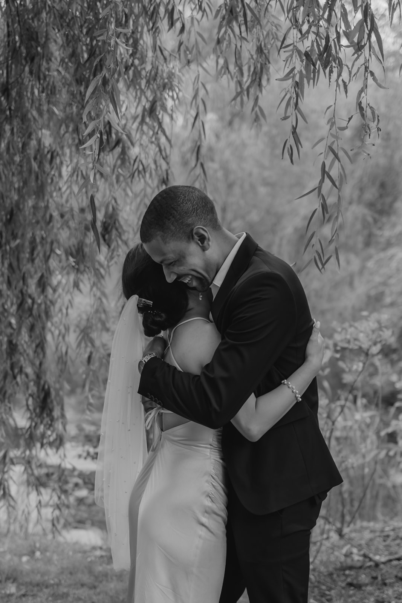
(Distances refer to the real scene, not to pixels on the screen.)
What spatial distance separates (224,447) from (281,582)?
0.43 m

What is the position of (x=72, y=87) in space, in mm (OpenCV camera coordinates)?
(-565, -943, 2816)

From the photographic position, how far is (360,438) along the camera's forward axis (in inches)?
208

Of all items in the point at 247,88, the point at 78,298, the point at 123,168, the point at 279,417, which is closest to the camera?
the point at 279,417

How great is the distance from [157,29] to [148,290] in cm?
123

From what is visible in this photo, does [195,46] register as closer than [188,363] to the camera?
No

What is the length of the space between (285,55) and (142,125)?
4.21 m

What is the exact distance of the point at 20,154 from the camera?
305cm

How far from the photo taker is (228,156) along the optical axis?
7.82 m

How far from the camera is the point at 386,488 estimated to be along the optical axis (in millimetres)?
5859

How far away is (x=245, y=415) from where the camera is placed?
183 cm

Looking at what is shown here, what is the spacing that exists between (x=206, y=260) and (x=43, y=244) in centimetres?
150

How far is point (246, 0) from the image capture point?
9.71ft

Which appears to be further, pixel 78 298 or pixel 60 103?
pixel 78 298

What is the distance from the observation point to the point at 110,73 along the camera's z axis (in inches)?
75.2

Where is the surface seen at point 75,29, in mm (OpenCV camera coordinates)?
(-522, -1136, 2664)

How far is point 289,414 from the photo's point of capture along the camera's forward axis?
195 cm

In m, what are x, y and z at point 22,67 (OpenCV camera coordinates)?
(-0.78, -1.02, 2.79)

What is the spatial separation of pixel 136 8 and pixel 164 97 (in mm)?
445

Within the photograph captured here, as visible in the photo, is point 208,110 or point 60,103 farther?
point 208,110

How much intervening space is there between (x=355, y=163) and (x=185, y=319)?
6.19 m

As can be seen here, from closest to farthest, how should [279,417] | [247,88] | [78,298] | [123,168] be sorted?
[279,417], [247,88], [123,168], [78,298]

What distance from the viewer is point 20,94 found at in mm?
2879
